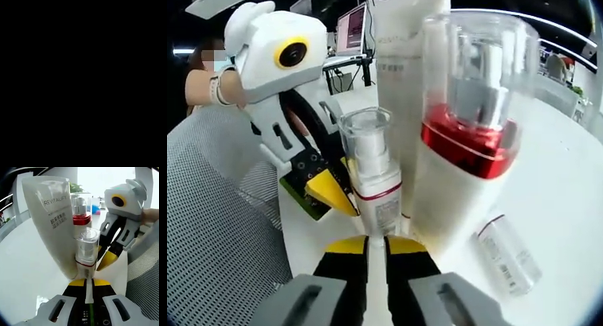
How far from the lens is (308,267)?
0.126m

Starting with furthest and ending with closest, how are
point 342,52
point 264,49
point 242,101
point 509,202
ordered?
1. point 342,52
2. point 509,202
3. point 242,101
4. point 264,49

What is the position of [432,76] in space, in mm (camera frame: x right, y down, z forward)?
(21, -37, 64)

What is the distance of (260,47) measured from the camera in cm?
6.5

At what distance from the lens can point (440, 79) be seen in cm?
6.2

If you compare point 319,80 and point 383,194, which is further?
point 319,80

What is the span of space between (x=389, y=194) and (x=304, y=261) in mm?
120

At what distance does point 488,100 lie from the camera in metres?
0.043

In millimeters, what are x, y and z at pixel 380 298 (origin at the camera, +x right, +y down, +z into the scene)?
(-2, 112, 105)

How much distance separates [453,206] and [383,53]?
3.44 inches

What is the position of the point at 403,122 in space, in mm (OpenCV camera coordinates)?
(10, -22, 88)

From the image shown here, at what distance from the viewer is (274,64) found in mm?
84

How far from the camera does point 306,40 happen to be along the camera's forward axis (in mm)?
86

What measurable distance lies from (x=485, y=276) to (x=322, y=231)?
170 mm

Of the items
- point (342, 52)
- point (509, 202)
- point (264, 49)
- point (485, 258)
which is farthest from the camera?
point (342, 52)

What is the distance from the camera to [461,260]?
12.5 centimetres

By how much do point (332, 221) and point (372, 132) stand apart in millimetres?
132

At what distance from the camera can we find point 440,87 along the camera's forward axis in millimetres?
64

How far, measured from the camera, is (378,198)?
0.090 metres

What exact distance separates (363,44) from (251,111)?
60.6cm

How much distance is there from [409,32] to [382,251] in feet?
0.539

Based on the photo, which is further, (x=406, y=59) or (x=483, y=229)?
(x=483, y=229)
